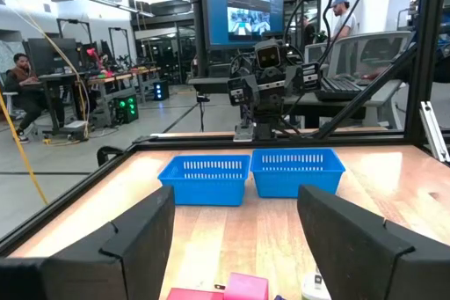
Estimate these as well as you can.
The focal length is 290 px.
> closer to camera: the blue slatted plastic tray located at (207, 186) or the red charger block located at (248, 287)?
The red charger block
> the blue slatted plastic tray located at (207, 186) how wide
In mm, please. Roughly is fine.
Approx. 139 mm
